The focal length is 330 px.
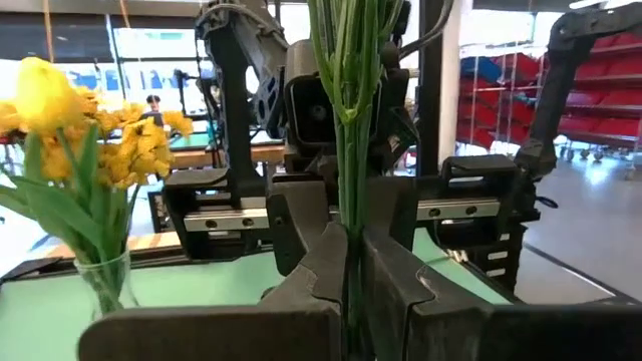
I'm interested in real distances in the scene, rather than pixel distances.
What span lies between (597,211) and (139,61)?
4993 mm

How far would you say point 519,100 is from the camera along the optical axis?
4.11 m

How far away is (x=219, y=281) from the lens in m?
0.51

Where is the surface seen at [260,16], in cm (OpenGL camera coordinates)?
(-7.5, 19.6, -37.8)

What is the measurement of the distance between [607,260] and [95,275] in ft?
9.27

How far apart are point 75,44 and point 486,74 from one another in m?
4.97

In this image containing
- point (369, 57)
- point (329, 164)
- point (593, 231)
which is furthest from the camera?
point (593, 231)

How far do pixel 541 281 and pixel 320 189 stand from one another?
2.28 metres

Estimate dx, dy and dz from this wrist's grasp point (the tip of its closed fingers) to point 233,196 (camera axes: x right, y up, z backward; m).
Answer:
(-0.063, 0.012, -0.078)

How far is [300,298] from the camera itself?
6.0 cm

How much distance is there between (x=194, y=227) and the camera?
0.18 m

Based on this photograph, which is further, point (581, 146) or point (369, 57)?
point (581, 146)

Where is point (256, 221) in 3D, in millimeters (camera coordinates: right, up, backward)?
(-38, -21, -184)

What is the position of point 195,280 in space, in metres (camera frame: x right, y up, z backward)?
(-0.206, -0.154, -0.516)

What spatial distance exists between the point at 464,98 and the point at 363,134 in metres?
4.94

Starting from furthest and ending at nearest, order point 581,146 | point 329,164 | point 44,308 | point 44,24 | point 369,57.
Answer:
point 581,146
point 44,24
point 44,308
point 329,164
point 369,57

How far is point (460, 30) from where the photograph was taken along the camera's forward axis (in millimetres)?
4324

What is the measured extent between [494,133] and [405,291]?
15.971 feet

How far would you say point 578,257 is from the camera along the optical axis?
7.200ft

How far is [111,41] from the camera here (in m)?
3.59

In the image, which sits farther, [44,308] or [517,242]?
[517,242]

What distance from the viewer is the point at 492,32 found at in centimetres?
438.8

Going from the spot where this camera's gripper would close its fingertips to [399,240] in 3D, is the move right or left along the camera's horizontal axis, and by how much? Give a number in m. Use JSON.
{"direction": "right", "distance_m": 0.024}

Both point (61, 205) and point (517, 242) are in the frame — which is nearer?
point (61, 205)

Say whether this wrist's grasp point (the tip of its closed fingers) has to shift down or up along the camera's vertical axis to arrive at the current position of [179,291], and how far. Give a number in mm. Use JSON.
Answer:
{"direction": "down", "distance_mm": 144}

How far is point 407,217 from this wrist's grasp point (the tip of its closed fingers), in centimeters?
5.1

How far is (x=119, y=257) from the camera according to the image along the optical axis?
306mm
